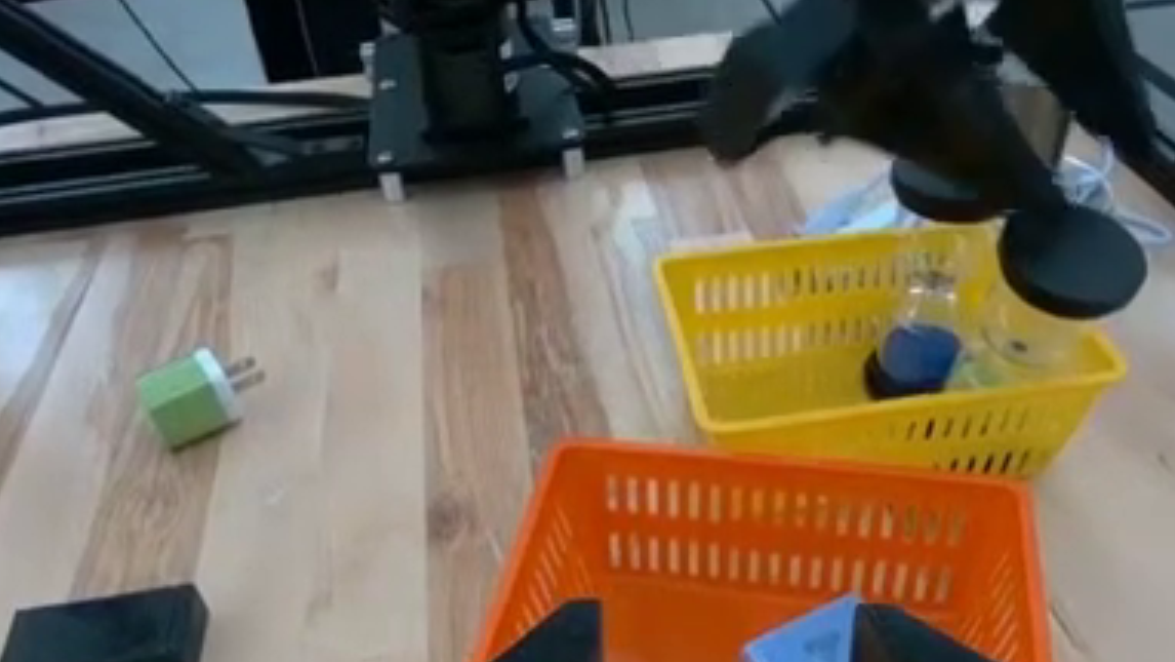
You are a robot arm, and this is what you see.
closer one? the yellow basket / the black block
The black block is closer.
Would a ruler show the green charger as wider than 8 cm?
No.
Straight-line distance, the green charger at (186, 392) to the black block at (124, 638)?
Around 12.2 cm, point to point.
